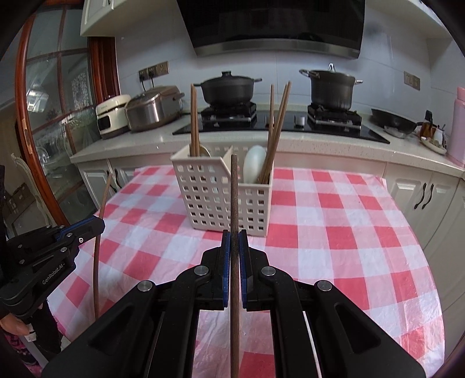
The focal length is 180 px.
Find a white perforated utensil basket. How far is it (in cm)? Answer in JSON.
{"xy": [215, 198], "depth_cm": 27.8}
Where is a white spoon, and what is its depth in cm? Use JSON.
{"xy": [254, 167], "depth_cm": 28.1}
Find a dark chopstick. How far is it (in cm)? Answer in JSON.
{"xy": [234, 192], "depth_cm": 15.7}
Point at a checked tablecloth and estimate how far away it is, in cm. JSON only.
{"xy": [334, 233], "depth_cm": 28.8}
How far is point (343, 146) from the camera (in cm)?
42.6
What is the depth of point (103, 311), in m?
0.179
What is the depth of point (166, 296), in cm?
6.6
